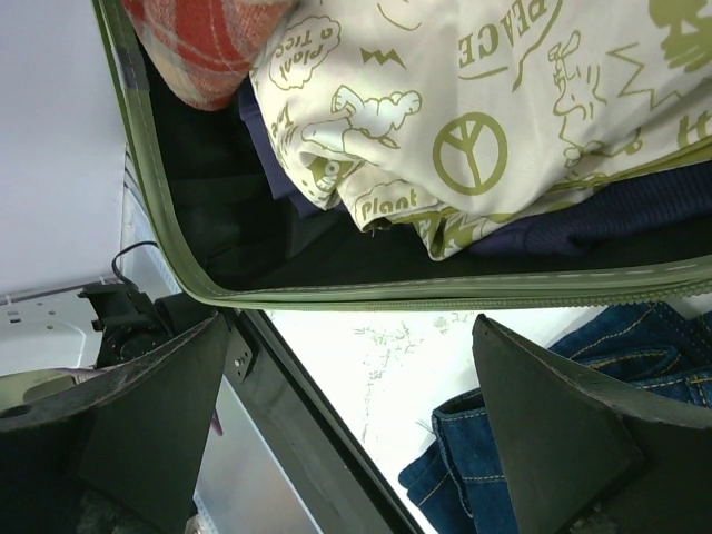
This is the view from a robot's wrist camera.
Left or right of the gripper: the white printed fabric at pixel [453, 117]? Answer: Right.
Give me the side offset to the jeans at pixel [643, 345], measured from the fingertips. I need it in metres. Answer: Right: 0.136 m.
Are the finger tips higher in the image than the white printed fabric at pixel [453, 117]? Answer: No.
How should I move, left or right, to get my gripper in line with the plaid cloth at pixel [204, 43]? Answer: Left.
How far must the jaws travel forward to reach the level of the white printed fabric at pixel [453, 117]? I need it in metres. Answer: About 0.075 m.
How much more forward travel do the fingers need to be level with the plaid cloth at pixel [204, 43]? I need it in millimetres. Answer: About 169 mm.
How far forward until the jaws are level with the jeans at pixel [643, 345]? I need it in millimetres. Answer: About 20 mm.
